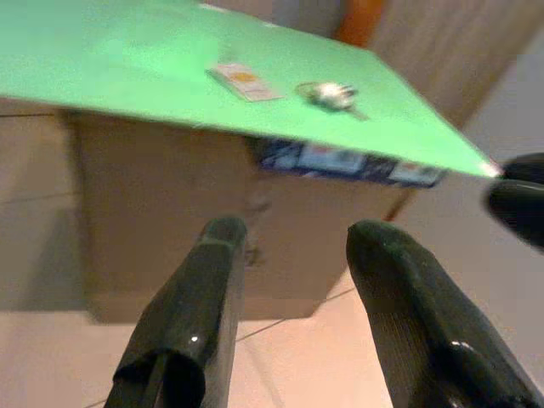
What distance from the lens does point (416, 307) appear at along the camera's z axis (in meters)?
0.064

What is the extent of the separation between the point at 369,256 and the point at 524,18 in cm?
108.5

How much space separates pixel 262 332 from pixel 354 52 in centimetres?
70.7

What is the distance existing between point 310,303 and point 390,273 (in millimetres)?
810

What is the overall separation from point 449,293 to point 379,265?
0.018m

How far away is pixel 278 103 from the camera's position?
451mm

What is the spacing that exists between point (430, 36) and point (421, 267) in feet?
4.138

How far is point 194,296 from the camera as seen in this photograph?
6.1 centimetres

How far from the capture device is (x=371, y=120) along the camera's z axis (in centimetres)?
51.5

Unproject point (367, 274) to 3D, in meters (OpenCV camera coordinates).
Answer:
(0.024, 0.018, 0.088)

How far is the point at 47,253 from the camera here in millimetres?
838

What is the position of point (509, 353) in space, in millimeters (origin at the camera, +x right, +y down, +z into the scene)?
(39, 25, 58)

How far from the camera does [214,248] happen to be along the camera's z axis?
0.075m

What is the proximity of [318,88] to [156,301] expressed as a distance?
1.506ft

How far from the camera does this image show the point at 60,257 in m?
0.843

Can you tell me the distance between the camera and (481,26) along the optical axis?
0.958 metres

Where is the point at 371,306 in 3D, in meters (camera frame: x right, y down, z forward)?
(0.024, 0.026, 0.086)

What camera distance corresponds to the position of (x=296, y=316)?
0.881 meters
